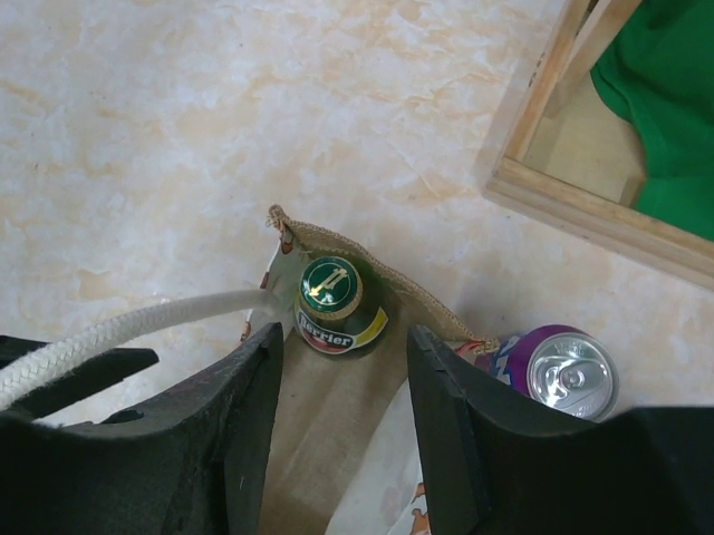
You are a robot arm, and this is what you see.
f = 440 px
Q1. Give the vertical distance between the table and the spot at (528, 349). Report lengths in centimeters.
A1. Around 10.9 cm

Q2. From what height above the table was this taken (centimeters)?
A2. Around 37.5 cm

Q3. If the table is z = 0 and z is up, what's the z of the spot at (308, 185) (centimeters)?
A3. Around 0.0 cm

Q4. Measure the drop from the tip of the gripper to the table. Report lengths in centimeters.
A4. Around 22.6 cm

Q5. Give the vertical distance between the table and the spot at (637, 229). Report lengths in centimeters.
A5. Around 5.2 cm

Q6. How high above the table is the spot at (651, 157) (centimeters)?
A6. Around 2.2 cm

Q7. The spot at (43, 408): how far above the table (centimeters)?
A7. Around 13.5 cm

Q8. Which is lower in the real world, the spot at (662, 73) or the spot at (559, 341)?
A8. The spot at (662, 73)

